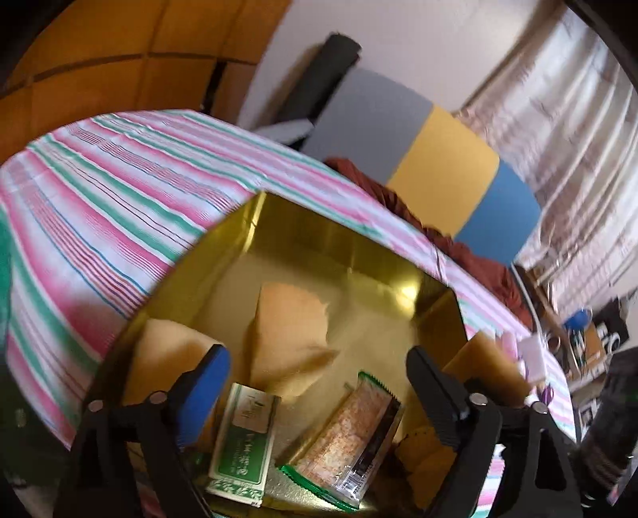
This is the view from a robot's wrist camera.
[request] Can you see whether the green-and-white packet at (243,442) or the point at (451,422) is farther from the camera?
[reply] Out of the green-and-white packet at (243,442) and the point at (451,422), the one further from the camera is the green-and-white packet at (243,442).
[request] The open gold tin at (359,247) and the point at (338,475): which one is nearer to the camera?
[reply] For the open gold tin at (359,247) versus the point at (338,475), closer to the camera is the point at (338,475).
[request] Find the depth of the point at (473,373). Answer in inches.
[reply] The photo places the point at (473,373) at a depth of 5.4 in.
